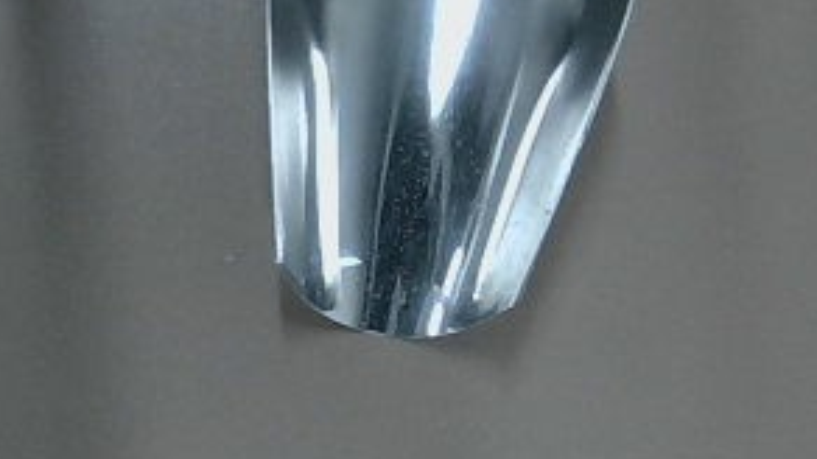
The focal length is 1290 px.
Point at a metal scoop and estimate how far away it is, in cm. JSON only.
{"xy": [449, 57], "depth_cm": 35.3}
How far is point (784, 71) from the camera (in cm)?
37.7
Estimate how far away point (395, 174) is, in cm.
35.7
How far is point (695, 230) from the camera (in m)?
0.376
